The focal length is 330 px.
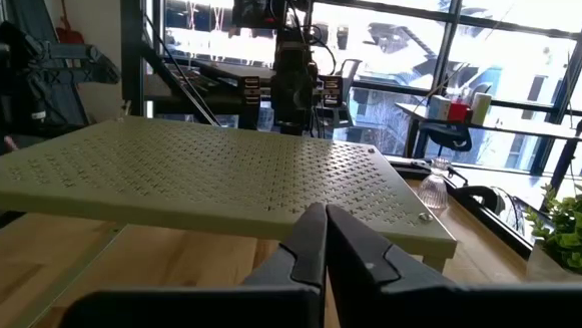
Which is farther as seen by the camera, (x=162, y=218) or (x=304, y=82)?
(x=304, y=82)

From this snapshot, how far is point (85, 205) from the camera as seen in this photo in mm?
207

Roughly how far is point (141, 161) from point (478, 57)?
4.039 m

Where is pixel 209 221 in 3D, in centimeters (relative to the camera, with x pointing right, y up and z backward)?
(-5.3, -3.8, -21.6)

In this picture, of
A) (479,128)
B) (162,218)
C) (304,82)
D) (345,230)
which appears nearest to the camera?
(345,230)

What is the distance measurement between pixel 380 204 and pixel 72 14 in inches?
135.19

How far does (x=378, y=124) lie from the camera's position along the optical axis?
370.9 cm

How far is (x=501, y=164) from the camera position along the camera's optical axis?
3806 millimetres

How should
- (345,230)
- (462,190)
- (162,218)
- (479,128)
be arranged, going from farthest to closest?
(479,128) > (462,190) > (162,218) > (345,230)

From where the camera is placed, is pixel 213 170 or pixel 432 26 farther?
pixel 432 26

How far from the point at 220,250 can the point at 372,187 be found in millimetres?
227

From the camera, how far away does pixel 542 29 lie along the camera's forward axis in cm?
335.2

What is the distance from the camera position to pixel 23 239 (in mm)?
384

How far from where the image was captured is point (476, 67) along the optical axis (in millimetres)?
3505

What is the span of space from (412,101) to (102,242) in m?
3.683

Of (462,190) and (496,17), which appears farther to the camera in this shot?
(496,17)

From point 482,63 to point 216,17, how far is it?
289.0 cm

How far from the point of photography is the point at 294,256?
0.225ft

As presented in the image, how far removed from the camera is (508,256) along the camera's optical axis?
0.485 m

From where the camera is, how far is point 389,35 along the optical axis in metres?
3.417

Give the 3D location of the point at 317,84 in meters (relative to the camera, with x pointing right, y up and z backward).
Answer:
(0.048, 0.144, -0.591)

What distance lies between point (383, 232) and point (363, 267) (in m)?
0.146

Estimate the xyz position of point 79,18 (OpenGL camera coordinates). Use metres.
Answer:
(-1.809, 1.244, -2.781)
